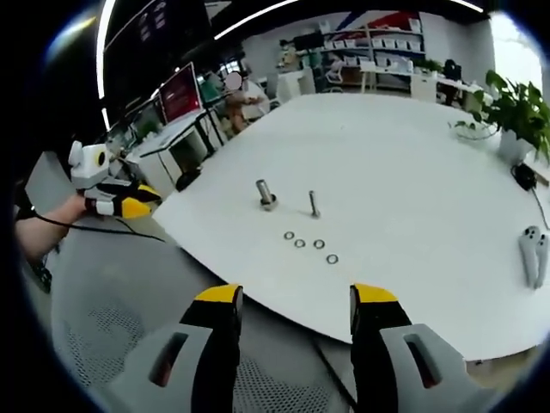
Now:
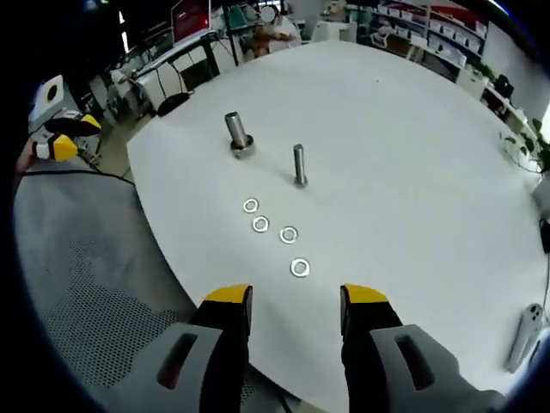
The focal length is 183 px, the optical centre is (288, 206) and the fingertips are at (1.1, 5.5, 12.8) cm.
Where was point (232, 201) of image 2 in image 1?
[274, 237]
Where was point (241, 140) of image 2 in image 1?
[268, 198]
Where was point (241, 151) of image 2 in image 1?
[269, 205]
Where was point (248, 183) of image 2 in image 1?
[281, 223]
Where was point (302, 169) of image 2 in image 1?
[316, 206]
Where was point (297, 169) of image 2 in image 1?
[313, 207]
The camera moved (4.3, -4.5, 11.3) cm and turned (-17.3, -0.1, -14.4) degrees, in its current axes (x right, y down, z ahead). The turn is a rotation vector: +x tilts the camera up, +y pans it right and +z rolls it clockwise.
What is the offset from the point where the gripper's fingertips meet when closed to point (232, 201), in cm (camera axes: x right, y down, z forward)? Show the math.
Same point in image 1: (274, 237)
Lens distortion: small
Without the rotation = (274, 237) rotated by (17.3, 0.1, 14.4) degrees = (274, 177)
Parallax in x = 274 - 232 = 42 px
Pixels from centre = 274 - 288 = -14 px
Depth = (focal length * move right - pixels from centre * move ahead) / parallax = (183 * 4.3 - (-14) * 11.3) / 42 = (786.9 - (-158.2)) / 42 = 945.1 / 42 = 22.5 cm
Right of the camera ≈ -7.2 cm
Down from the camera ≈ -0.6 cm
Offset = (right, down, depth) - fingertips = (-7.2, -0.6, 22.5) - (1.1, 5.5, 12.8) = (-8.3, -6.1, 9.7) cm
Is that point where the fingertips would close? no
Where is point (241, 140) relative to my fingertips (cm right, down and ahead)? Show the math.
Same point in image 1: (268, 198)
Lens distortion: too large to triangulate
Depth ≈ 23.0 cm
Right of the camera ≈ -6.4 cm
Down from the camera ≈ -8.9 cm
Offset = (right, down, depth) - fingertips = (-6.4, -8.9, 23.0) - (1.1, 5.5, 12.8) = (-7.5, -14.4, 10.2) cm
Is that point where the fingertips would close? no
